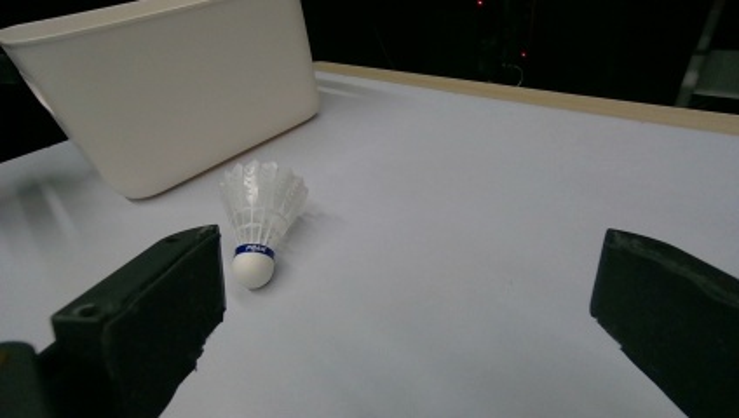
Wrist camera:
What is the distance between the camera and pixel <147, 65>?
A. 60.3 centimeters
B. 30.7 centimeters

B. 30.7 centimeters

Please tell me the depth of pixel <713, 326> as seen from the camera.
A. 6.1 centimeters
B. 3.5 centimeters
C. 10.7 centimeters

A. 6.1 centimeters

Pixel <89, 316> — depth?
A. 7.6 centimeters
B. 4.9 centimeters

B. 4.9 centimeters

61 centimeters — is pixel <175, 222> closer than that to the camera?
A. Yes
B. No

A. Yes

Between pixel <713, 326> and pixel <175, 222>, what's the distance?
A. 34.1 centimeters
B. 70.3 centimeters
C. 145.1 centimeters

A. 34.1 centimeters

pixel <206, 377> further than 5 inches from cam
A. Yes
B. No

A. Yes

